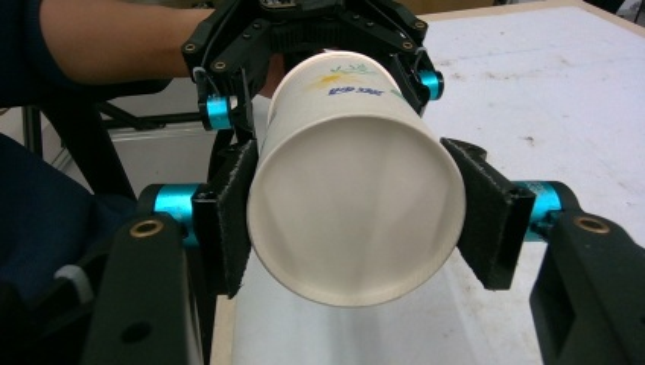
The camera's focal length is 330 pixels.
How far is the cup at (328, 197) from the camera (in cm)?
8.2
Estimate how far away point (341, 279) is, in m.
0.090
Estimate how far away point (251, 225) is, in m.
0.083
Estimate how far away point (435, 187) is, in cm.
8.1
